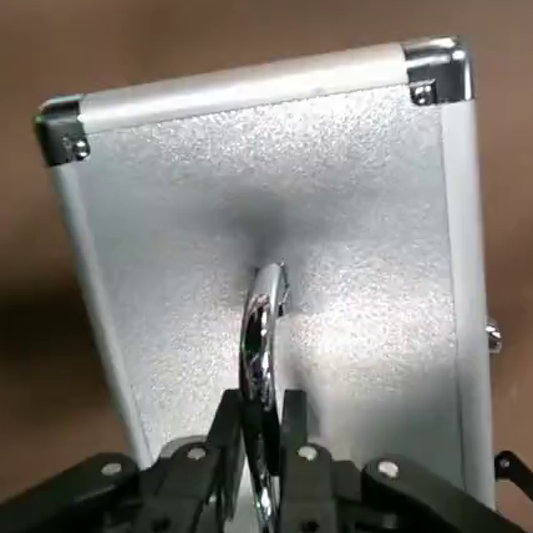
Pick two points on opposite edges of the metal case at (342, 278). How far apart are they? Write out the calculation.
Physical span ~ 13.7 cm
Edge pixels: (85, 293), (482, 270)
Span in the image = sqrt((482 - 85)**2 + (293 - 270)**2) = 398 px
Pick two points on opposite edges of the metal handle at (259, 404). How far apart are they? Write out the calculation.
Physical span ~ 7.1 cm
Edge pixels: (255, 504), (266, 265)
Span in the image = sqrt((266 - 255)**2 + (504 - 265)**2) = 239 px
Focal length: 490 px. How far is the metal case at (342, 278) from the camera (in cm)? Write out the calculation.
Depth = focal length * physical span / span in the image = 490 * 13.7 / 398 = 16.9 cm
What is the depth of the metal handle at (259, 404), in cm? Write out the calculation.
Depth = focal length * physical span / span in the image = 490 * 7.1 / 239 = 14.6 cm
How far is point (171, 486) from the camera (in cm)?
9.6
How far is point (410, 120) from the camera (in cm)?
14.9
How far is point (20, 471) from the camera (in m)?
0.36
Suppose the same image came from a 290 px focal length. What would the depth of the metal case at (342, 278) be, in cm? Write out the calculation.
Depth = focal length * physical span / span in the image = 290 * 13.7 / 398 = 10.0 cm
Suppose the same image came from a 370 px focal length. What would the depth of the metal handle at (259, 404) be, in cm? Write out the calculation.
Depth = focal length * physical span / span in the image = 370 * 7.1 / 239 = 11.0 cm
